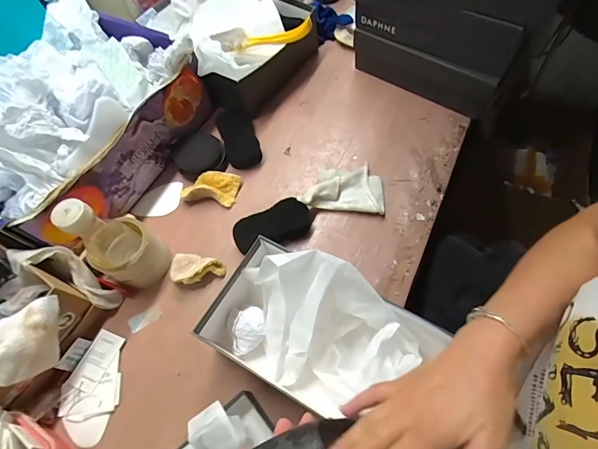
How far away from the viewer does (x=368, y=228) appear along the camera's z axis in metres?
0.587

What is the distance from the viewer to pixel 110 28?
666 mm

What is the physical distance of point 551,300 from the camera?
30.1 centimetres

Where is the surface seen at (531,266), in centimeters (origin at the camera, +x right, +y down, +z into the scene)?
(23.4, 4.2, 33.2)

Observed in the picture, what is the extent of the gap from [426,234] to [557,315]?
0.281 metres

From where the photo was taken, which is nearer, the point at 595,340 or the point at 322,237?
the point at 595,340

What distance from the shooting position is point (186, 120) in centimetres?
66.7

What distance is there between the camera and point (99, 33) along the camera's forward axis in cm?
67.1

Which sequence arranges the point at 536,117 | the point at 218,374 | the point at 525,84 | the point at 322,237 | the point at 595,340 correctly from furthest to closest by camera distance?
1. the point at 536,117
2. the point at 525,84
3. the point at 322,237
4. the point at 218,374
5. the point at 595,340

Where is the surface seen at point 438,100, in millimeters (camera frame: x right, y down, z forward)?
(277, -245, 671)

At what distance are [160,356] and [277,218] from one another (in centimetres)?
26.8

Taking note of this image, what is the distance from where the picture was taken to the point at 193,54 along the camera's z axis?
62.1 cm

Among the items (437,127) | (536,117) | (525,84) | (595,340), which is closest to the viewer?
(595,340)

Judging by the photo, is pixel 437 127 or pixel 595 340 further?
pixel 437 127

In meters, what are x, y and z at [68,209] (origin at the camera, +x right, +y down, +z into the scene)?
(-0.271, -0.018, 0.442)

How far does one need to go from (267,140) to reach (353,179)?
0.609ft

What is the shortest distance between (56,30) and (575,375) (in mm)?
846

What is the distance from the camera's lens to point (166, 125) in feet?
2.077

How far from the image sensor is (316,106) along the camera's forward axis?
71.2cm

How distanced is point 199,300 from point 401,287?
316 millimetres

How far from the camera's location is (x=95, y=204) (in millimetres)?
568

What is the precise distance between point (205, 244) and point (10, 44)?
1.518ft

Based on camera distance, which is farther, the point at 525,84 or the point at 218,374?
the point at 525,84
